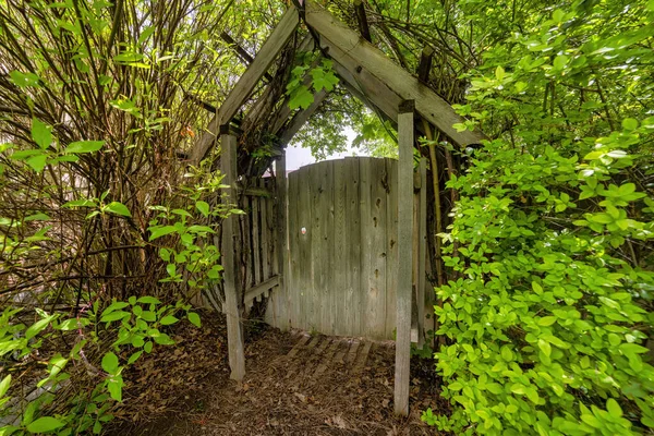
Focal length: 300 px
Q1. Estimate the actual length of the wooden support stake at (403, 257). In m, please.
A1. Roughly 2.02m.

Q2. I'd like the distance from the camera to the wooden gate. In m, please.
A2. Roughly 2.82m.

Q3. Tell me the distance from the viewpoint to the wooden support stake at (403, 257). In m, please.
A3. Roughly 1.92m.

Q4. Tell me the distance between the wooden gate at (342, 249) and the wooden support stake at (403, 257). In m, please.
A4. Roughly 0.96m.

